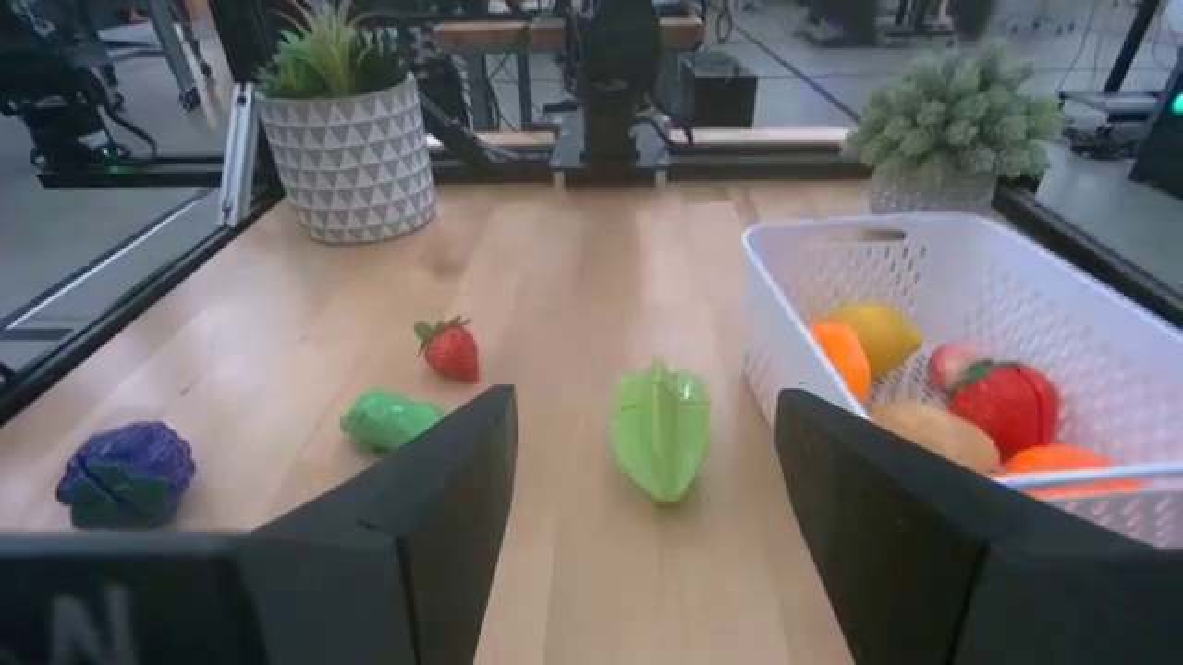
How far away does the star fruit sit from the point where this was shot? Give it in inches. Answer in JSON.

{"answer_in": 11.1}

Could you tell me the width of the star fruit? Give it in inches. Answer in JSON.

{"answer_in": 1.8}

